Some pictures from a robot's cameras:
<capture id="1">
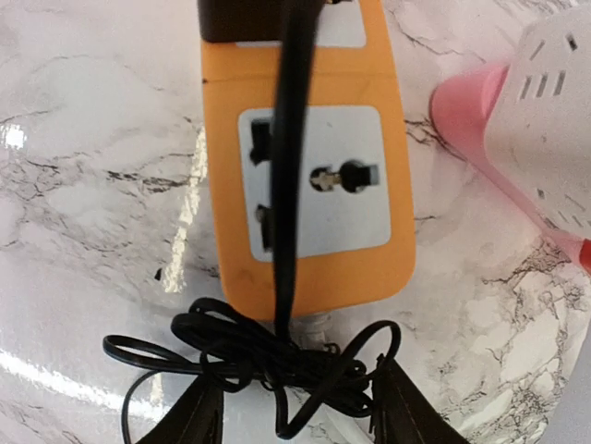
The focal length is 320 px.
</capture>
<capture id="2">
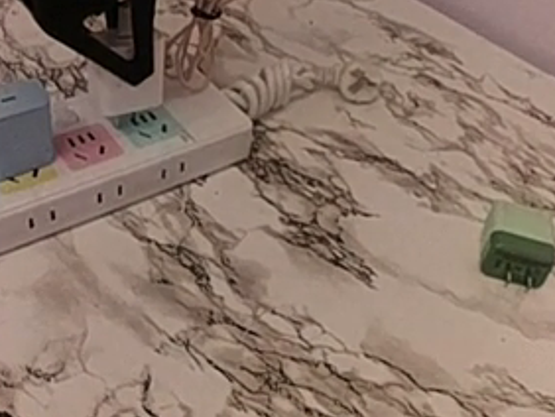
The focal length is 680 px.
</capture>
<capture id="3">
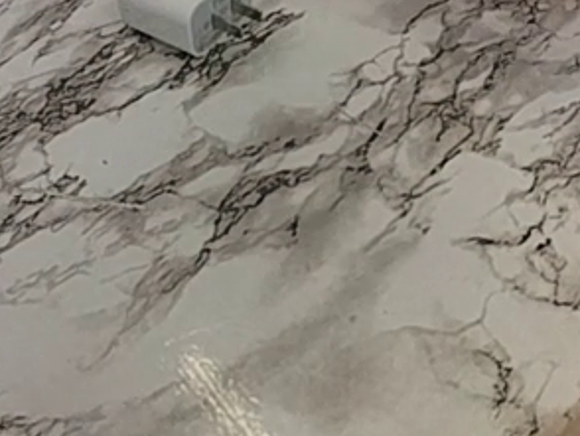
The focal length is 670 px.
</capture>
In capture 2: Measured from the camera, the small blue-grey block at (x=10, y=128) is 33.2 cm away.
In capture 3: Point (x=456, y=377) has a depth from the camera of 18.9 cm.
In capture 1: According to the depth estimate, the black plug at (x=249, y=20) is 6.2 cm from the camera.
